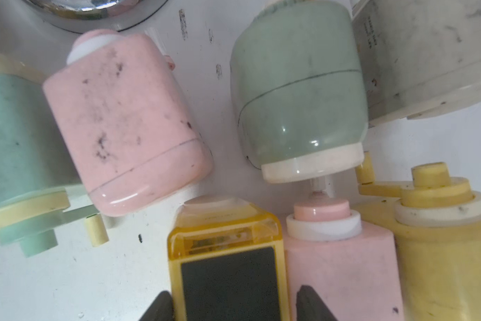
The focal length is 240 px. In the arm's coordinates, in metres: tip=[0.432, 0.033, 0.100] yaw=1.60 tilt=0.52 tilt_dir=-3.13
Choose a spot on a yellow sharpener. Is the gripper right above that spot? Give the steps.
Yellow sharpener: at (230, 316)
Where the gripper would land: (222, 299)
Error right in the image ~ 0.003 m
Error up in the image ~ -0.002 m
Image right, in the arm's axes = (cos(yaw), sin(yaw)) = (cos(1.60), sin(1.60)) = (-0.029, 1.000)
Image up, in the arm's axes = (-sin(yaw), cos(yaw)) = (-1.000, -0.029)
Move = error right * image right + error up * image up = 0.003 * (-0.029, 1.000) + (-0.002) * (-1.000, -0.029) = (0.002, 0.003) m
Goal = tip + move = (0.432, 0.033) + (0.002, 0.003) = (0.434, 0.036) m
Length of the move = sqrt(0.002**2 + 0.003**2) = 0.004 m
Lined up (within 0.02 m)? 0.004 < 0.02, so yes
